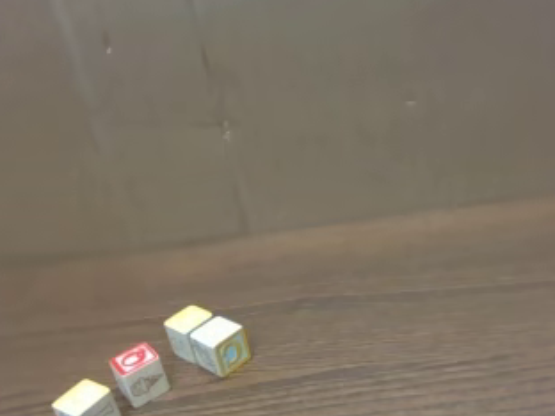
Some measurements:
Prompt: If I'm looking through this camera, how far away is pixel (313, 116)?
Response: Around 60.0 centimetres.

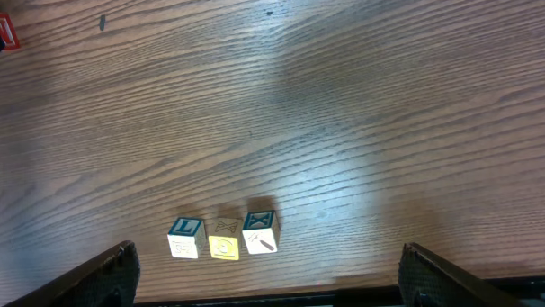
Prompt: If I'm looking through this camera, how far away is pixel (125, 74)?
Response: Around 26.0 centimetres.

